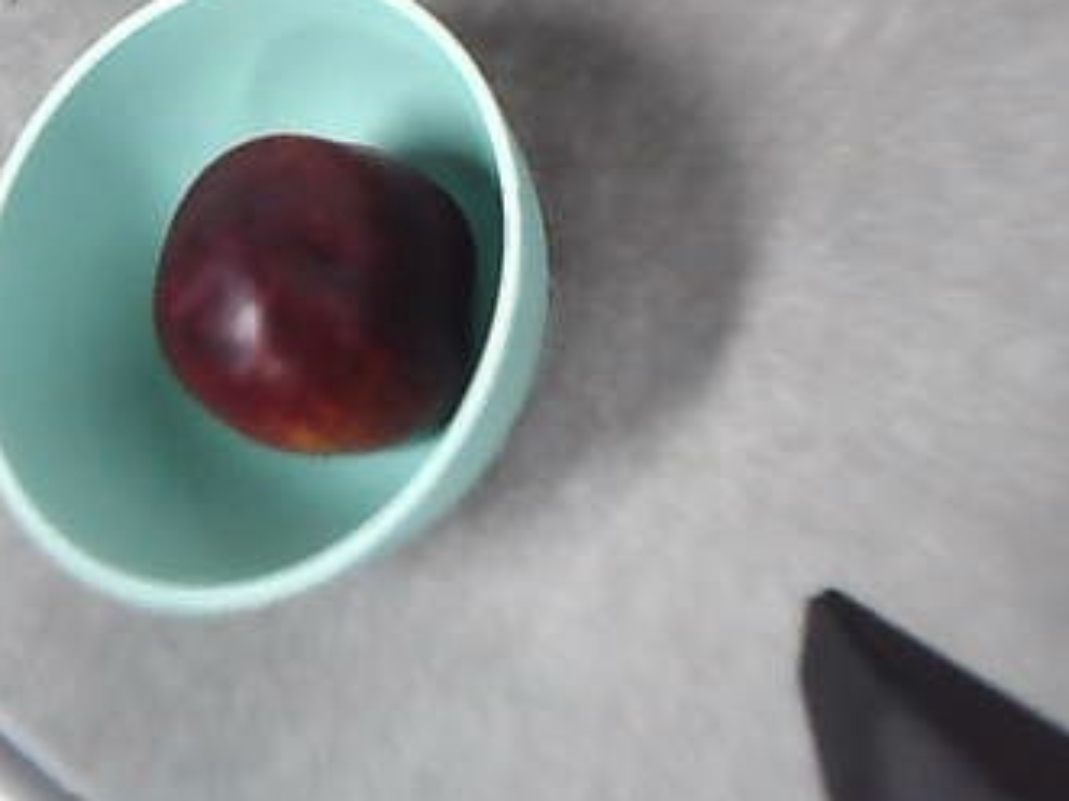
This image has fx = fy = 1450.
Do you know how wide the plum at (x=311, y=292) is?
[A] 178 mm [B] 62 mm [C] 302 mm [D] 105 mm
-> [B]
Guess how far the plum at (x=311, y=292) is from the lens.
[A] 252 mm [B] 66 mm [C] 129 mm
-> [A]
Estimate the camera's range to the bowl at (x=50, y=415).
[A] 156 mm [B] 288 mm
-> [B]
